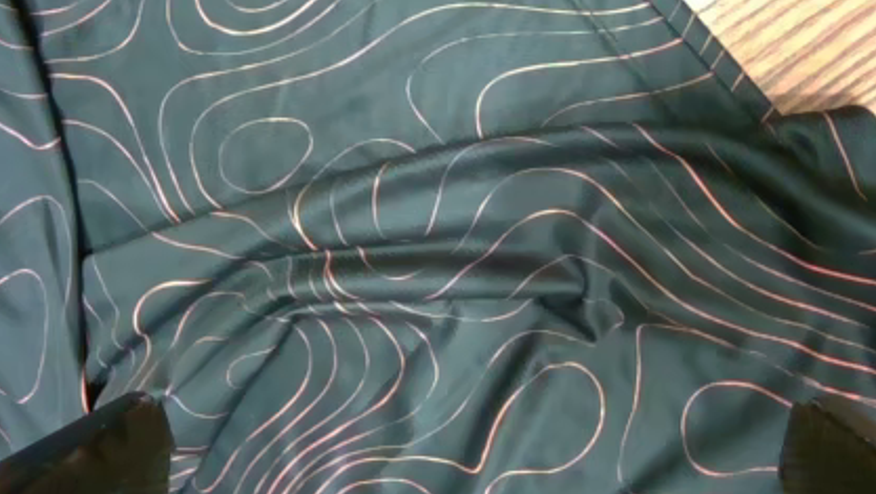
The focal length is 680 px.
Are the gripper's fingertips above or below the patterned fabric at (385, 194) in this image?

The gripper's fingertips appear below the patterned fabric at (385, 194) in the image.

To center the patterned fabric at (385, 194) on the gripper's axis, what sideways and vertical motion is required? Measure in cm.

It's 3.6 cm to the left and 4.3 cm down.

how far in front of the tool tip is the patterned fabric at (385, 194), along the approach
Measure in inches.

Still 6.6 in.

